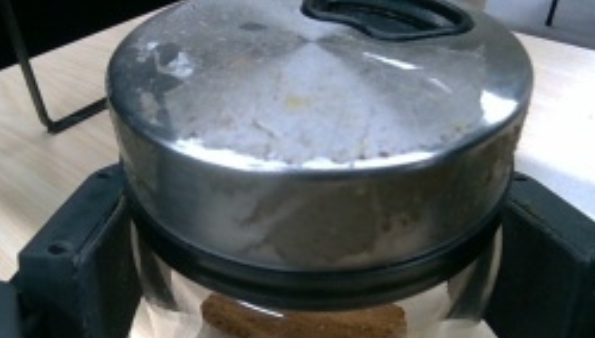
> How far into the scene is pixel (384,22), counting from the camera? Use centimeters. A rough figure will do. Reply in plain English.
Along the camera's viewing axis, pixel (384,22) is 6 cm out.
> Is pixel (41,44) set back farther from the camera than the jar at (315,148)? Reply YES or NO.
YES
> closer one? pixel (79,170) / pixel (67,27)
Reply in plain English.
Of pixel (79,170) and pixel (67,27), nearest the camera position is pixel (79,170).
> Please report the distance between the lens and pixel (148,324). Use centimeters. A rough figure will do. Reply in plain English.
The z-distance from the camera to pixel (148,324) is 23 cm.
